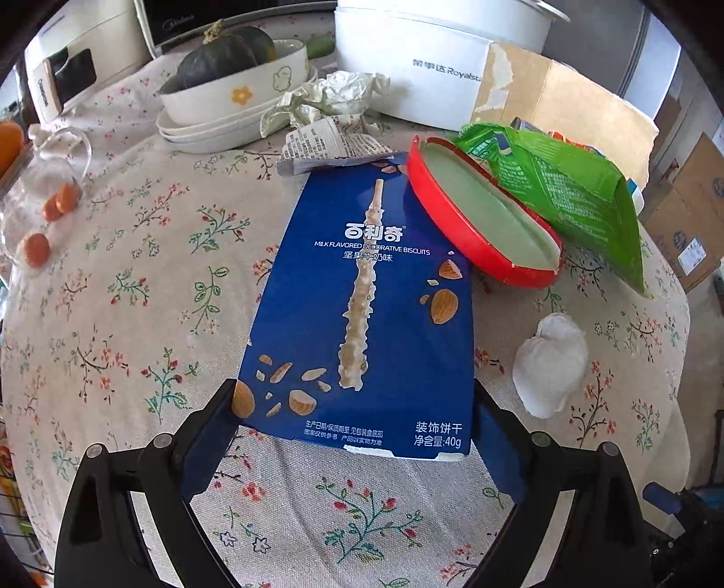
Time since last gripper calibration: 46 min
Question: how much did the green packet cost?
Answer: Can't tell from the photo.

Question: What's the depth to the blue biscuit box at (x=362, y=289) (mm)? Number only.
Answer: 116

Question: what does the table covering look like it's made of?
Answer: It looks like woven fabric.

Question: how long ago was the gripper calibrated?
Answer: 46 min ago

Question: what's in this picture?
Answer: A gripper is at a blue biscuit box on a cluttered table with a floral cloth, with a red-rimmed lid-like object, a green packet, crumpled paper and bowls around it.

